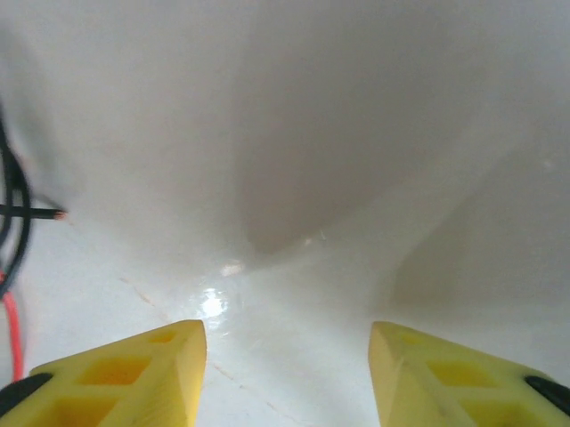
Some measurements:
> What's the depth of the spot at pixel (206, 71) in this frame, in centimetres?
The depth is 8.3 centimetres.
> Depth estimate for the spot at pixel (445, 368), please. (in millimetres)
About 72 millimetres.
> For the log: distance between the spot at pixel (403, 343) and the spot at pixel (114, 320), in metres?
Straight line: 0.103 metres.
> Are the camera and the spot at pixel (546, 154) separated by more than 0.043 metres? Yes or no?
yes
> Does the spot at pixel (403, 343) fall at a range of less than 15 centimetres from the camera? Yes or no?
yes
